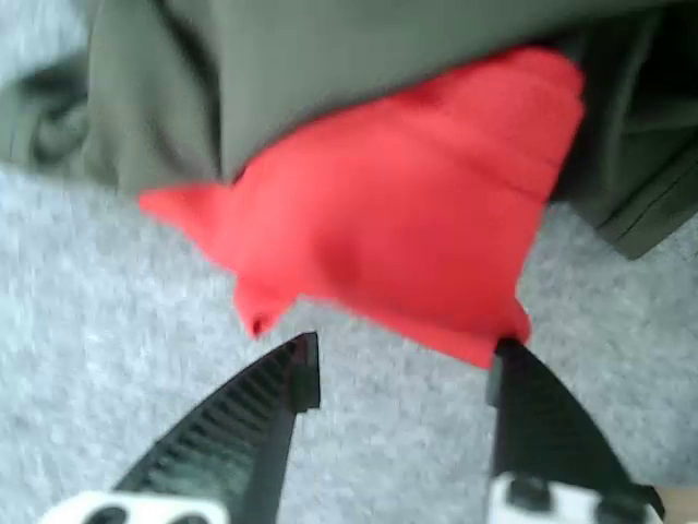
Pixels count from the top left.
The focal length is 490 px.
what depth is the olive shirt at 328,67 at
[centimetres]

10.6 cm

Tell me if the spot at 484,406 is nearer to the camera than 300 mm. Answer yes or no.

yes

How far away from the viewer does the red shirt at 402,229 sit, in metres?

0.117 m

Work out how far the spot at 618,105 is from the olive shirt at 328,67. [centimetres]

6.1 cm

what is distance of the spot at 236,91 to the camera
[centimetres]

12.7 cm

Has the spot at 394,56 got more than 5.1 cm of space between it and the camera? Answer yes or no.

yes

